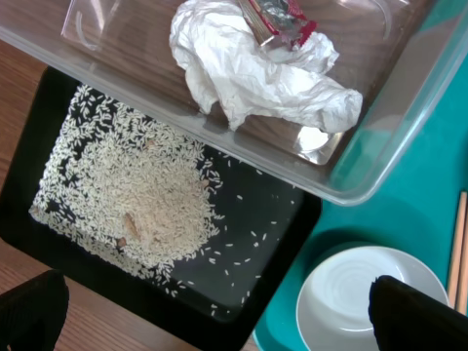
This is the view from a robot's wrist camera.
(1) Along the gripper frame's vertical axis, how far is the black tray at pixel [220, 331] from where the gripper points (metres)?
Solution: 0.214m down
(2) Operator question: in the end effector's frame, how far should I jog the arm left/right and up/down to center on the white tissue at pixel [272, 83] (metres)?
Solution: 0.039m to the right, 0.030m up
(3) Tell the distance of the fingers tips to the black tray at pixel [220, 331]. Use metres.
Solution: 0.261m
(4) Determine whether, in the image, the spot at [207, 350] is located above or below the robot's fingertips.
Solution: below
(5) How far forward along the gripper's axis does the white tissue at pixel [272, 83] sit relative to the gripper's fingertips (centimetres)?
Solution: 17.7cm
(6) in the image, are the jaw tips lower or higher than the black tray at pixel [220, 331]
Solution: higher
